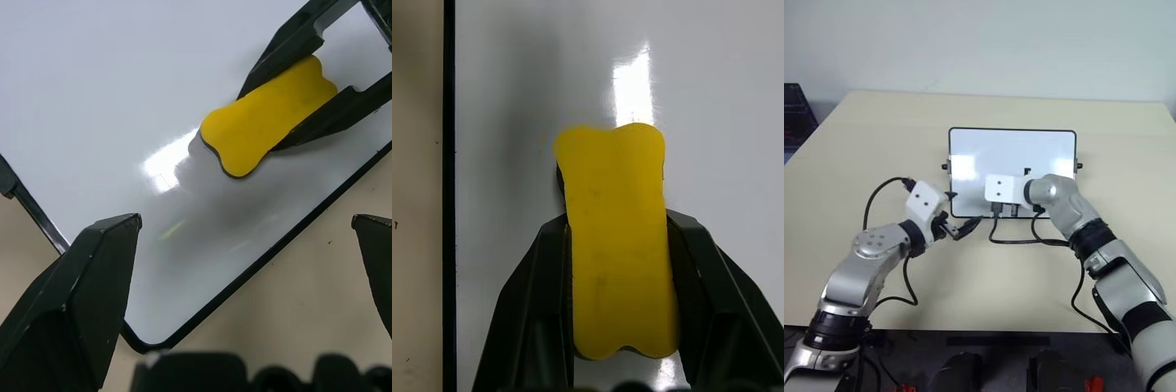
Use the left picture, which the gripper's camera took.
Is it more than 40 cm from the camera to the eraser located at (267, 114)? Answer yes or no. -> no
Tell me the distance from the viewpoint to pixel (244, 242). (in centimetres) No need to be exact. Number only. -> 16
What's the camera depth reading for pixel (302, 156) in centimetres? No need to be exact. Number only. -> 18
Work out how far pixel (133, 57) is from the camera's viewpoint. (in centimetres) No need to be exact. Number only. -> 17
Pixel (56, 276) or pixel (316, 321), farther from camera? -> pixel (316, 321)
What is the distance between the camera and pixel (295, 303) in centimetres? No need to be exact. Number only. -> 16
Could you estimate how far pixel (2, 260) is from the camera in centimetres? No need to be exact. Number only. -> 16
